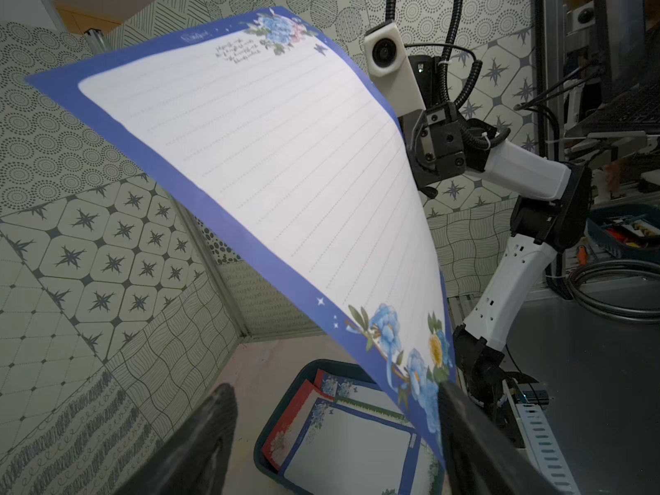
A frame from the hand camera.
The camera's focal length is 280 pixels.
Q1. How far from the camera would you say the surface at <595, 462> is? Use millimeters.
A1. 423 millimeters.

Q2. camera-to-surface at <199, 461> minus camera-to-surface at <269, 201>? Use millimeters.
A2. -34 millimeters.

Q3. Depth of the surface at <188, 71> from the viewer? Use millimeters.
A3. 113 millimeters.

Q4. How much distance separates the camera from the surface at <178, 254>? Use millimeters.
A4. 884 millimeters.

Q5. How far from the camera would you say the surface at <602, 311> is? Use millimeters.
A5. 617 millimeters.

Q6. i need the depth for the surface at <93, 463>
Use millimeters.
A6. 589 millimeters.

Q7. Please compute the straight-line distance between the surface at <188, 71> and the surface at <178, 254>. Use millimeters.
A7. 880 millimeters.

